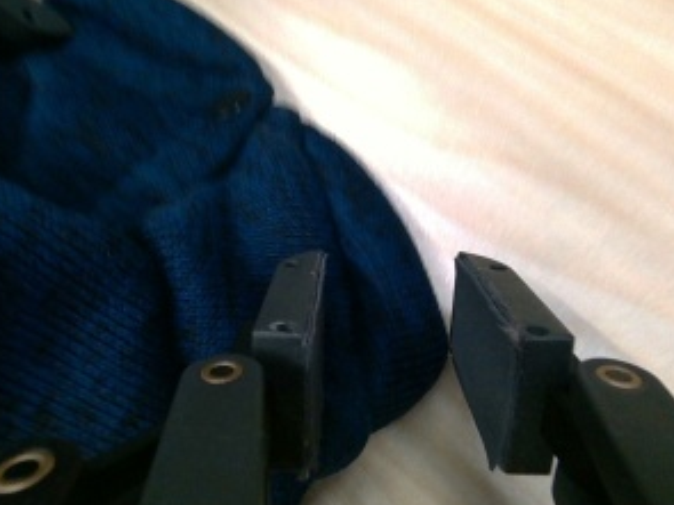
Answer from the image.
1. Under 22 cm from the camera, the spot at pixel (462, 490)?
Yep.
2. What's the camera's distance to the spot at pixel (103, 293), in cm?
Around 9.9 cm.
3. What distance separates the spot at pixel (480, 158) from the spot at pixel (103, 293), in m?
Around 0.100 m.
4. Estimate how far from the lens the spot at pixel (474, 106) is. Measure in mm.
Around 143 mm.
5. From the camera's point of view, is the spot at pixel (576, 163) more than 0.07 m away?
Yep.
